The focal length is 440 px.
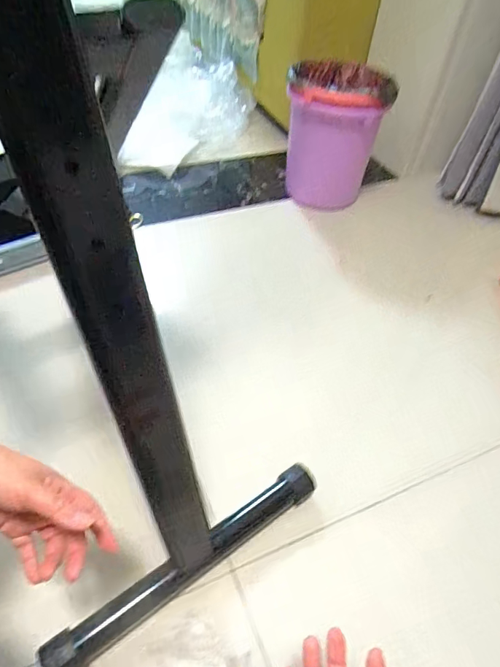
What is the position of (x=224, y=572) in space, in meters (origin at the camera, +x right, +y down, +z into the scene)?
(-0.034, 0.314, 0.577)

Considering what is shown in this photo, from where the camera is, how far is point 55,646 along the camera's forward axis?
0.480 meters

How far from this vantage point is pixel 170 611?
544 mm

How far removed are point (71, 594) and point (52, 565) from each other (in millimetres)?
246

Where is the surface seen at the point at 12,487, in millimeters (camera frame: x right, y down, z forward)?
(-193, 125, 356)

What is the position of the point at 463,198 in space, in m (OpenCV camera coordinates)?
(0.577, -0.364, 1.189)

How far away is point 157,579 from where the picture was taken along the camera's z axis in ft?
1.771

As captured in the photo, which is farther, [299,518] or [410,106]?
[410,106]

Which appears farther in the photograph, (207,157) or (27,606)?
(207,157)

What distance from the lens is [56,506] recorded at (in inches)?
14.34

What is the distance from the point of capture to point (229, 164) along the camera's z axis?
4.237ft

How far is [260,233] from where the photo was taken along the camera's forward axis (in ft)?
3.800

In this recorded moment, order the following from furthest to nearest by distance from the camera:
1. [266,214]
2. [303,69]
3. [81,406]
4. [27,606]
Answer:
1. [266,214]
2. [303,69]
3. [81,406]
4. [27,606]

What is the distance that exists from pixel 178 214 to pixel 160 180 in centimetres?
20.1

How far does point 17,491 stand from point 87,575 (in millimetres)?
315

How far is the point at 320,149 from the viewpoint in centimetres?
105.2

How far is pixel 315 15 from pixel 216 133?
41.2 cm

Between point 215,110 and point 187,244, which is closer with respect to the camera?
point 187,244

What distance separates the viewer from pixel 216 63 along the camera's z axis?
4.731 ft

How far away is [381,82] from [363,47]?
457 mm

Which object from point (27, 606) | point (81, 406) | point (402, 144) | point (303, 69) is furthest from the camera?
point (402, 144)

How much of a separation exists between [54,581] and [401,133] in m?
1.340

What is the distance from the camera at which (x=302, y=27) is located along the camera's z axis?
125.6 cm
